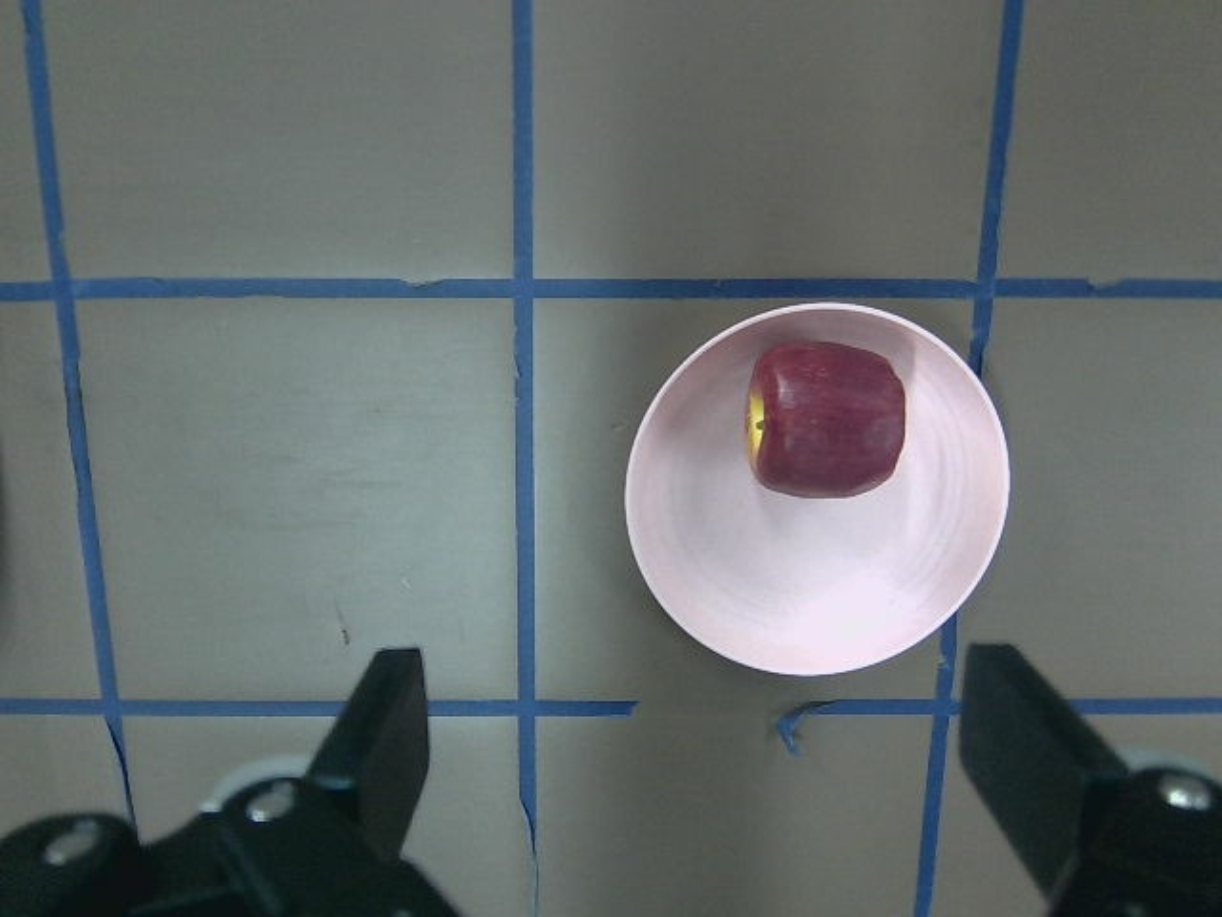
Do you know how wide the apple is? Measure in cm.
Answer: 7.2
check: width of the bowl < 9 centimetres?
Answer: no
